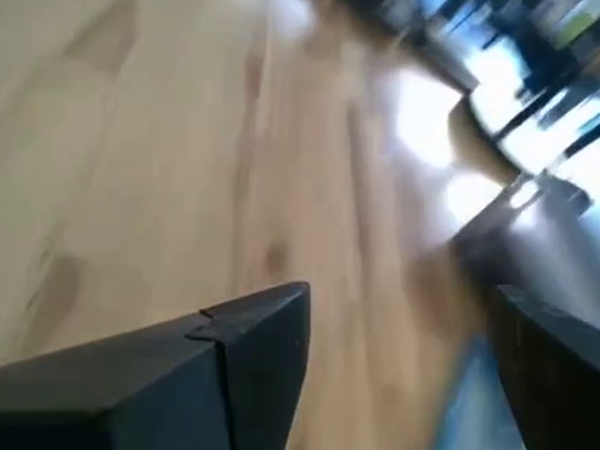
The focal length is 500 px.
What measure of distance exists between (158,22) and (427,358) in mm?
306

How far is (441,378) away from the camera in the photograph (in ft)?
1.074

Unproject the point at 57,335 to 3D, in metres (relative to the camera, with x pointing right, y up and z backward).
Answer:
(-0.097, -0.045, -0.213)

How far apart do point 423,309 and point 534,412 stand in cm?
28.5

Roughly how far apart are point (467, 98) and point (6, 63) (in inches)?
21.22

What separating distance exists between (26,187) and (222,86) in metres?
0.169

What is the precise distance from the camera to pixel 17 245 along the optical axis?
0.738 feet

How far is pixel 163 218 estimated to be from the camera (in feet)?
0.902

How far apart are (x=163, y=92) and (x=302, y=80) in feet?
0.491

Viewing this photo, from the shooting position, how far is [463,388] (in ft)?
1.097

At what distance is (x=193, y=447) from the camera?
5.2 cm

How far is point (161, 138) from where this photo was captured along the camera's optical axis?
1.006 feet

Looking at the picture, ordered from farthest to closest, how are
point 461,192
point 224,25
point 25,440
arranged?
point 461,192, point 224,25, point 25,440

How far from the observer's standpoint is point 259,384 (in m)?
0.071

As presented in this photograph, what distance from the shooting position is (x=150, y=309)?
24.1cm

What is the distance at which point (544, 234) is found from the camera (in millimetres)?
415

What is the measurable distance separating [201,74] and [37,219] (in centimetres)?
17.2

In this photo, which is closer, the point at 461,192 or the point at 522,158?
the point at 461,192

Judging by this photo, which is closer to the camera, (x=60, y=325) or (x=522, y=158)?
(x=60, y=325)

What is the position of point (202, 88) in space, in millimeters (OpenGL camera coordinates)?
(-67, 96, -356)

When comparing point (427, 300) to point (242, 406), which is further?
point (427, 300)

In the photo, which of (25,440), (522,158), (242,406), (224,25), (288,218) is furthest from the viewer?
(522,158)

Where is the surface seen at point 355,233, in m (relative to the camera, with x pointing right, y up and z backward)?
(0.042, -0.006, -0.364)
